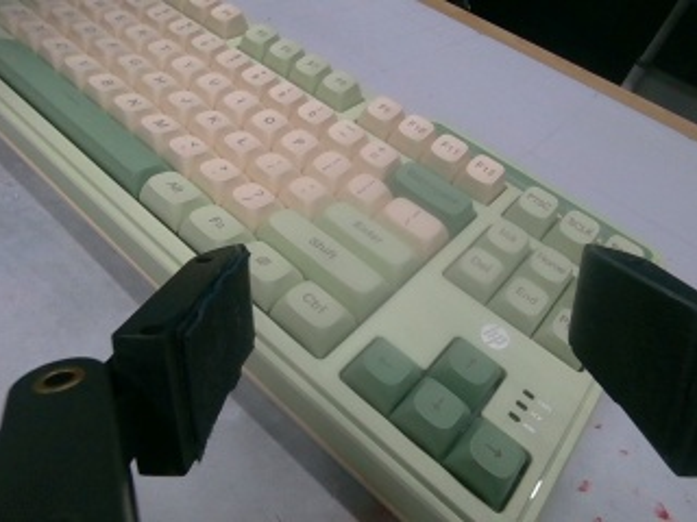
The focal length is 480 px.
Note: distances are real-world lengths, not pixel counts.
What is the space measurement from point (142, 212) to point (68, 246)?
0.036 meters

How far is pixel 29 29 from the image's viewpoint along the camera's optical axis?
229mm

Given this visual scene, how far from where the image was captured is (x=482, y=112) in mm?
321

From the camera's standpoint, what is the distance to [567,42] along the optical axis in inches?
60.57

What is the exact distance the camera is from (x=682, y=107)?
137.6cm

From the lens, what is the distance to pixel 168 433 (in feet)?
0.225

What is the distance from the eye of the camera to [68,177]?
0.184 meters

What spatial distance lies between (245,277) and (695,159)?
374mm

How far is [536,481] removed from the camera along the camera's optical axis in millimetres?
130

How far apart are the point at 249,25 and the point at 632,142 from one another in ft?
0.903

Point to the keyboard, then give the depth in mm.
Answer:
(273, 185), 187 mm

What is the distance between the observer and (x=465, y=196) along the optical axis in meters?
0.191

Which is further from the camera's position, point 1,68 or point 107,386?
point 1,68

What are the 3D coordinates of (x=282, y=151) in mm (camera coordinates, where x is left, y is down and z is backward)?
(28, -47, -203)

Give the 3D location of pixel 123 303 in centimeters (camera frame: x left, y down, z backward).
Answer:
(8.0, 1.5, -17.2)

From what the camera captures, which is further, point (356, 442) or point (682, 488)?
point (682, 488)

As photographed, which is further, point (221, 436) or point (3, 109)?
point (3, 109)

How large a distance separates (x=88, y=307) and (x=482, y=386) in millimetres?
135
